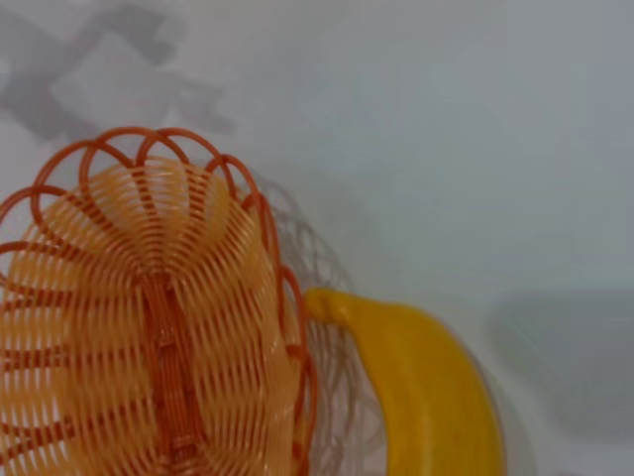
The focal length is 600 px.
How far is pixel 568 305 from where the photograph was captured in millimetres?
241

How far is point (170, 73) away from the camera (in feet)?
1.161

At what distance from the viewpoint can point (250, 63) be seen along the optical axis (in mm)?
345

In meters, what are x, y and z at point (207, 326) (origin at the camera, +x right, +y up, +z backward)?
(-0.047, -0.036, -0.244)

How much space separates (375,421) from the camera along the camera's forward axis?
0.228 meters

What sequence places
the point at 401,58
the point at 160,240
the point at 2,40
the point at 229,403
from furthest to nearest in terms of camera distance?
1. the point at 2,40
2. the point at 401,58
3. the point at 160,240
4. the point at 229,403

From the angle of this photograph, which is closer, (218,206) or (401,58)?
(218,206)

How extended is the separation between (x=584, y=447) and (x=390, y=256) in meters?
0.106

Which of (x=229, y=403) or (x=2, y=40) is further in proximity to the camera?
(x=2, y=40)

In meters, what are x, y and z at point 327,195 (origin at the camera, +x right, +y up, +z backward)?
(0.002, 0.021, -0.293)

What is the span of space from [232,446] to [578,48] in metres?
0.249

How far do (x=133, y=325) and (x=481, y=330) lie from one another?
5.63 inches

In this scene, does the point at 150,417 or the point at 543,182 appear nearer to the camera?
the point at 150,417

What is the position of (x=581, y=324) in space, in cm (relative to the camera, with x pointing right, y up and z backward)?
(10.1, -3.3, -23.7)

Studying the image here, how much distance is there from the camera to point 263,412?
222 millimetres

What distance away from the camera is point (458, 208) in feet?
0.900

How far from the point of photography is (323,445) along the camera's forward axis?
0.752 ft

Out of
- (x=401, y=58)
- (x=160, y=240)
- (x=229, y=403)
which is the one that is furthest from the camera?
(x=401, y=58)

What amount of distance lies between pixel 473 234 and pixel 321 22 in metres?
0.164

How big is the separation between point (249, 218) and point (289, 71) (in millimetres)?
126

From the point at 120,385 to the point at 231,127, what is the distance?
0.151 m

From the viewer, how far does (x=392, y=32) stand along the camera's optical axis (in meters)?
0.335

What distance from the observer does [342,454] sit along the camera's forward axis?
8.89 inches
